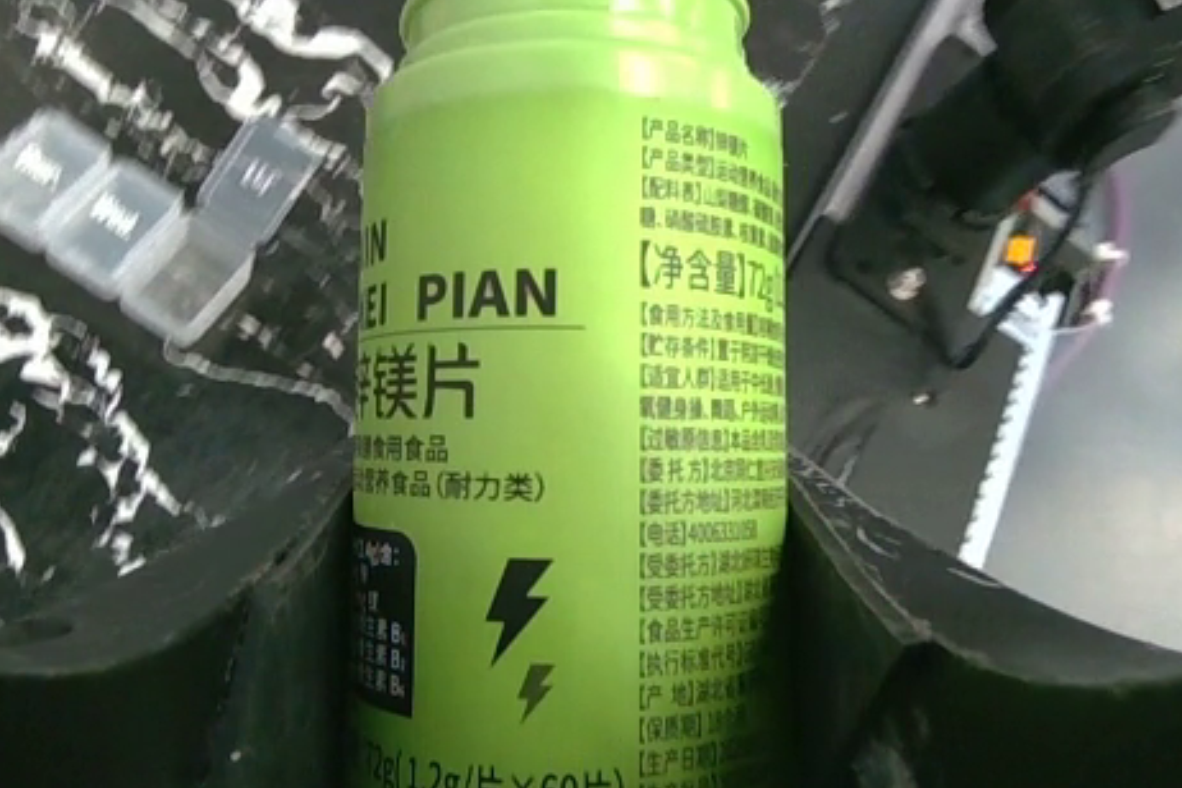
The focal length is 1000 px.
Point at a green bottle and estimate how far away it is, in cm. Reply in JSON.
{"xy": [574, 454], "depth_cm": 9.1}
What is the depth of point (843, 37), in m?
0.534
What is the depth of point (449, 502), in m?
0.092
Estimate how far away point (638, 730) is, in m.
0.089
